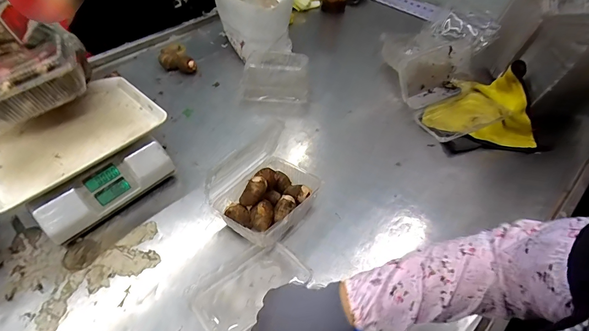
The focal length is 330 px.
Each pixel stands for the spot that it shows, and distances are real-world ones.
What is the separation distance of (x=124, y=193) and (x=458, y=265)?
55.3 cm

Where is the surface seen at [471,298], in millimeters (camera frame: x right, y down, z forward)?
(189, 142, 356)

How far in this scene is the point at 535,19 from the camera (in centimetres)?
70.5

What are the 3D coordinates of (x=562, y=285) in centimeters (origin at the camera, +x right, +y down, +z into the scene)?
(22.1, 9.9, 27.5)

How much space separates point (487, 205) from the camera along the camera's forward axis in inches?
25.67

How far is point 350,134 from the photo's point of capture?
0.765 metres

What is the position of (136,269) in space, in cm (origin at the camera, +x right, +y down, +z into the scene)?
(-26.0, 17.1, 55.1)

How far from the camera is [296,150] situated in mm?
743

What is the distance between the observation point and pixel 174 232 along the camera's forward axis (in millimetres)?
599

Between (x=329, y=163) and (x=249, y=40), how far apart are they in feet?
1.427

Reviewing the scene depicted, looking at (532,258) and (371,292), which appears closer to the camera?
(532,258)

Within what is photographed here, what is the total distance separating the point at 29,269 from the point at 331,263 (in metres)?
0.501

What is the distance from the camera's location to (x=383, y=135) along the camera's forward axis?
2.486 feet

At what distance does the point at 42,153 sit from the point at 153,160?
17.4 cm

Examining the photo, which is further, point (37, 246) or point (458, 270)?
point (37, 246)

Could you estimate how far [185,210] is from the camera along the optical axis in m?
0.638

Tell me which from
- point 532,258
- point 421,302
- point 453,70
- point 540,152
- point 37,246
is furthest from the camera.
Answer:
point 453,70

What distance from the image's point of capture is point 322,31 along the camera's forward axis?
123.2 centimetres

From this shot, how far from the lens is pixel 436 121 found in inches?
30.39

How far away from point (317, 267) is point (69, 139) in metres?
0.492

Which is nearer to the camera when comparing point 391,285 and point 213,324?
point 391,285

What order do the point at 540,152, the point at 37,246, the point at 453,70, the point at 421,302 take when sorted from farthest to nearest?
the point at 453,70 > the point at 540,152 > the point at 37,246 > the point at 421,302

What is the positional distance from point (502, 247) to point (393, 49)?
735 mm
